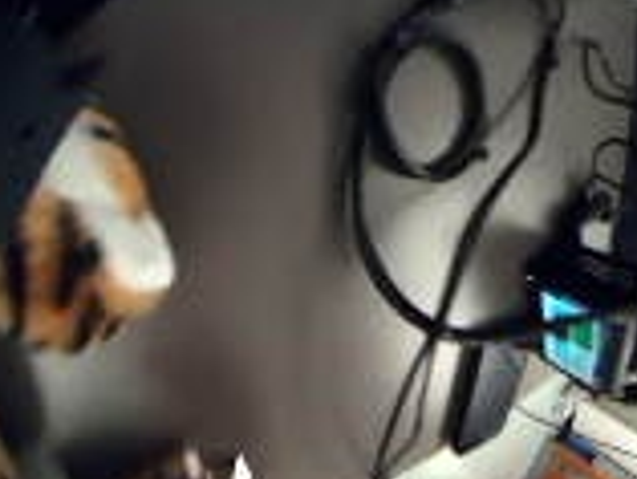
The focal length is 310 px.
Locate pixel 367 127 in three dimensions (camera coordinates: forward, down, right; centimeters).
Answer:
(16.1, -6.0, 2.3)

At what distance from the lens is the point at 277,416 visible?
0.186m

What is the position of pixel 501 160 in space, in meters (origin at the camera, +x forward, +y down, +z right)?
(0.203, -0.065, 0.135)

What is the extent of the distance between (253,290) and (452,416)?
247 millimetres

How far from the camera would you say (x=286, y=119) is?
15.2 cm

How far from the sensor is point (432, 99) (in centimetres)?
17.4

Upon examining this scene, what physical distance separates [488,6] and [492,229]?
17.7 cm

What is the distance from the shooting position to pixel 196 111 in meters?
0.138

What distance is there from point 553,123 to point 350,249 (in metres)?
0.225

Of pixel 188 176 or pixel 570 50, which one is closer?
pixel 188 176

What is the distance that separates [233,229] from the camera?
0.512 feet

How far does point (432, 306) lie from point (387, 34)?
0.182 metres

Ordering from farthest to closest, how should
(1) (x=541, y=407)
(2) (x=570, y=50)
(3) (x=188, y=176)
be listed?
(1) (x=541, y=407) → (2) (x=570, y=50) → (3) (x=188, y=176)

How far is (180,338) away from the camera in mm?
157

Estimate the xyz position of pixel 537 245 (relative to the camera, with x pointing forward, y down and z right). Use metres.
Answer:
(0.239, 0.004, 0.204)

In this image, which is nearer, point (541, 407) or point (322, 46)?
point (322, 46)

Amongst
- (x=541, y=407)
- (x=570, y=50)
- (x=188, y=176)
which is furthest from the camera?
(x=541, y=407)

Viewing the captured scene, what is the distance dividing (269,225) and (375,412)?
164 millimetres

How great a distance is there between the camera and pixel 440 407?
0.252 metres

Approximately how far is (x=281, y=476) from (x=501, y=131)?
0.312 meters

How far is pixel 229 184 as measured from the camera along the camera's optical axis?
5.95 inches

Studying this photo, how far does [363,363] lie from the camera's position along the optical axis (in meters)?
0.202
